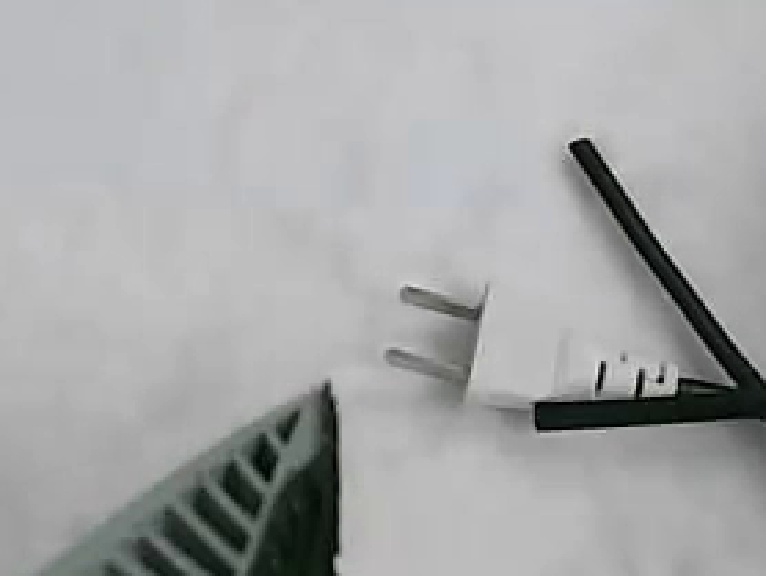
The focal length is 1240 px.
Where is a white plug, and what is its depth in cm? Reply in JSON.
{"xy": [527, 359], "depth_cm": 22.8}
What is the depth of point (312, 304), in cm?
24.5
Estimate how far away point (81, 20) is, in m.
0.27
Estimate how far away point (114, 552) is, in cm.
9.7
